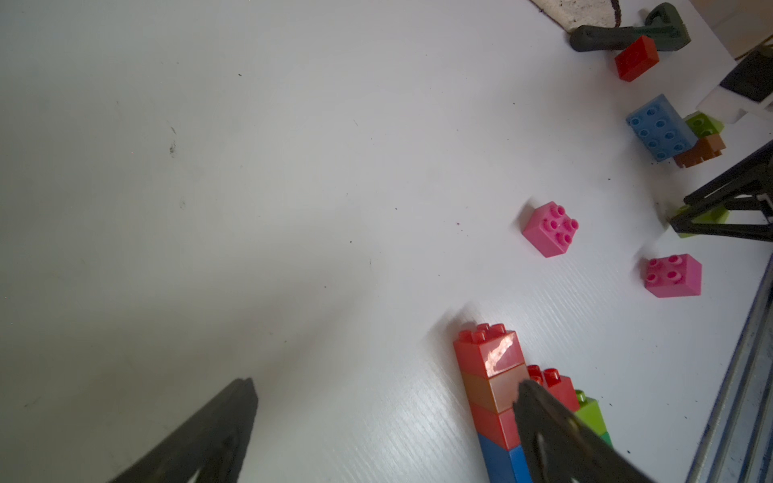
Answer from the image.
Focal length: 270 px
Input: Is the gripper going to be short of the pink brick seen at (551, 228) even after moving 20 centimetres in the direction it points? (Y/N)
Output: N
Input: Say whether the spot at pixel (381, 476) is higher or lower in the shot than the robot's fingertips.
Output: Lower
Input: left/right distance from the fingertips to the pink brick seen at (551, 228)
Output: Right 13.6 centimetres
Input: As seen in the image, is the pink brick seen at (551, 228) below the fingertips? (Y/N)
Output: N
